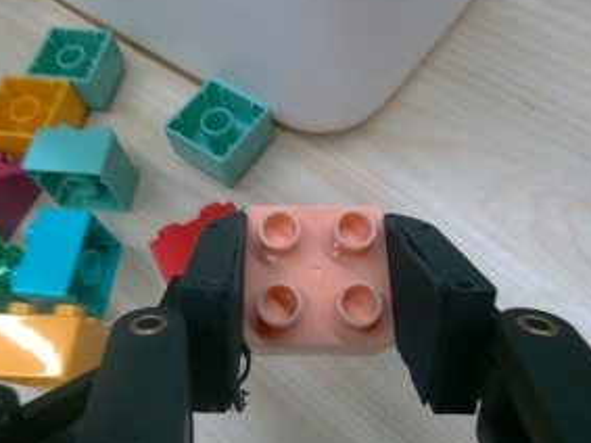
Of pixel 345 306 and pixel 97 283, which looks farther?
pixel 97 283

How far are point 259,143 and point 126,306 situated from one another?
0.276ft

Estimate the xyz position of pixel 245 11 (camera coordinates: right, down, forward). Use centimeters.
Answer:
(-1.7, -6.9, 14.7)

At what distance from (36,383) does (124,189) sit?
7.9 cm

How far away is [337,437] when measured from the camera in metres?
0.150

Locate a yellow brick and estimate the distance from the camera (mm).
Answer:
(26, 113), 193 mm

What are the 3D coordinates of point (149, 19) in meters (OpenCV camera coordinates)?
(-0.062, -0.086, 0.190)

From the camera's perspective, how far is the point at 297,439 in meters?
0.150

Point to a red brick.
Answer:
(182, 243)

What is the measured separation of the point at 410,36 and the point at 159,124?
0.379ft

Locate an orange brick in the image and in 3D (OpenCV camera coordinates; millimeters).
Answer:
(36, 345), at (-78, 38, 133)

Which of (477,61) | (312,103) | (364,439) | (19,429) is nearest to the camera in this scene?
(19,429)

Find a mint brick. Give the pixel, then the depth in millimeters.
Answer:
(218, 130), 191 millimeters

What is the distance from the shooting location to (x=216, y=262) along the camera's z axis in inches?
3.13

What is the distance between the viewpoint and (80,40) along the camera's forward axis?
0.685 feet

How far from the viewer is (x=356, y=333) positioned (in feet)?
0.307

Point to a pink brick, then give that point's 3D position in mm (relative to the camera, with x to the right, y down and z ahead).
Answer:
[316,281], at (4, 13, 98)

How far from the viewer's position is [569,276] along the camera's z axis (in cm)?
17.3

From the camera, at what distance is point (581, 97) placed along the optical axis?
0.210m

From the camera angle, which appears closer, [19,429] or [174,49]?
[19,429]

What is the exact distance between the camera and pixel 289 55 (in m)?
0.158

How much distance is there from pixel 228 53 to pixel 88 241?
0.088 metres
